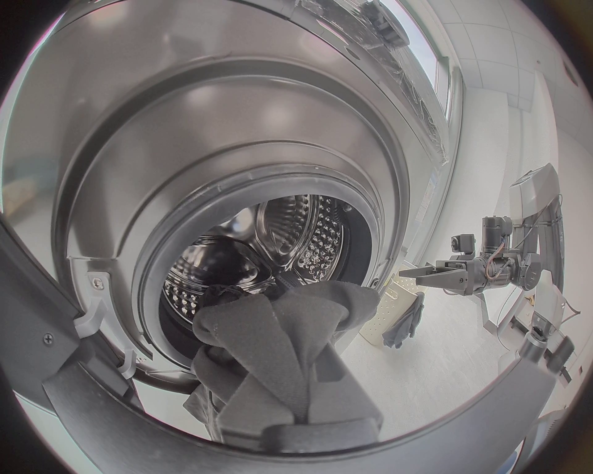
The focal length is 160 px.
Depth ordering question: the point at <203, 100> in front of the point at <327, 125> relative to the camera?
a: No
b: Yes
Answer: b
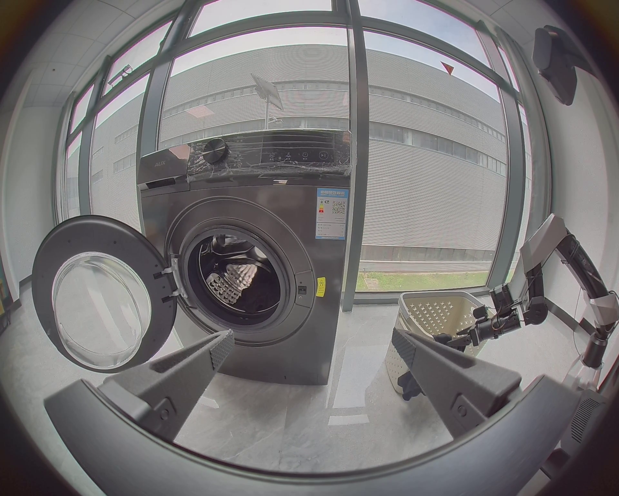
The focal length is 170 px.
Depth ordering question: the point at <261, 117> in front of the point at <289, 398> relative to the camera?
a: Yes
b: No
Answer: b
